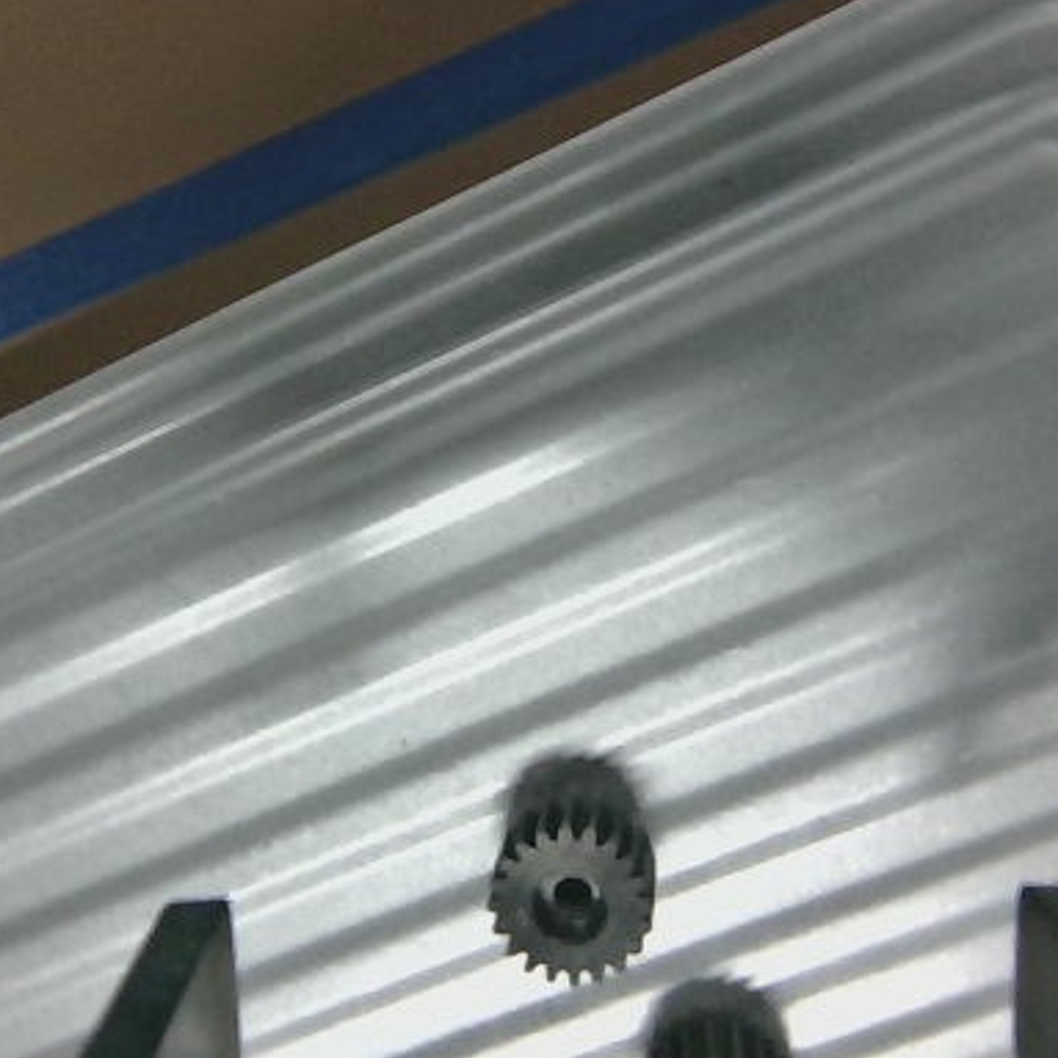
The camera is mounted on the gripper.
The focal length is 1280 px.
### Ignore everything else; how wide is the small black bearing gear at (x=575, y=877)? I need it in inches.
about 0.8 in

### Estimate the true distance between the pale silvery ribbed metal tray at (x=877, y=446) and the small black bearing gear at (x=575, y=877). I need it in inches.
about 2.7 in

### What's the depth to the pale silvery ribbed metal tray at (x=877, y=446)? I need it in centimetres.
about 16.3 cm

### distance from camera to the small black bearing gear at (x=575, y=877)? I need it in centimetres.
about 16.7 cm

